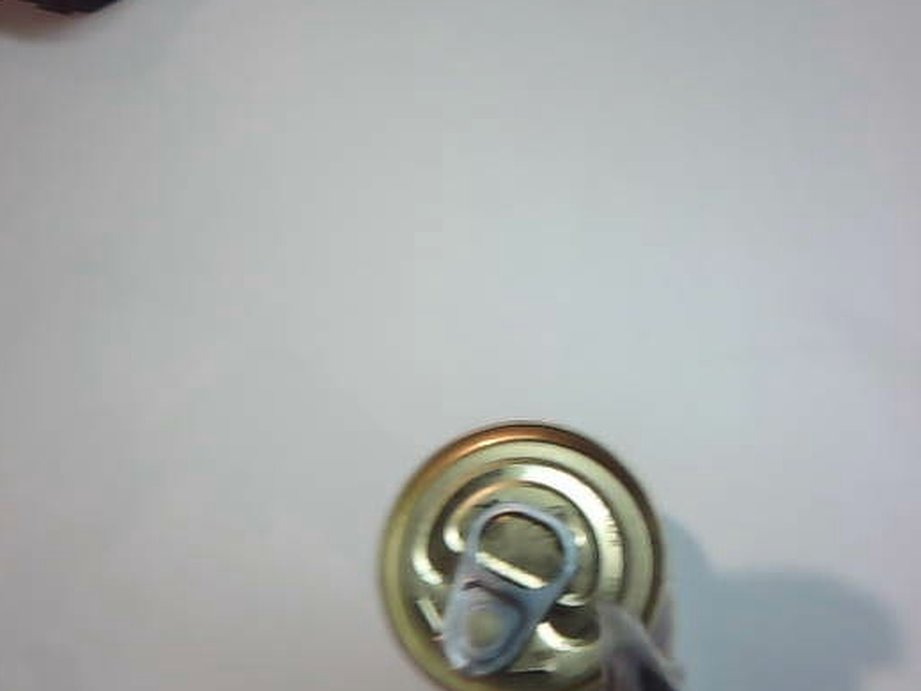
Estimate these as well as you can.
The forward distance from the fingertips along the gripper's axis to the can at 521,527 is 5 cm.
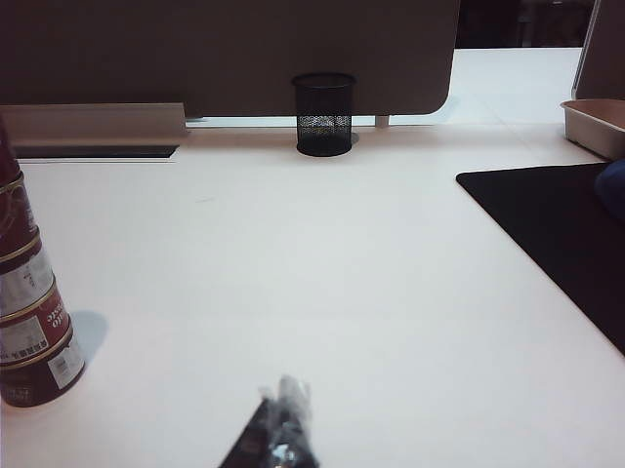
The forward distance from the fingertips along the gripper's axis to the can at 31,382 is 12 cm.
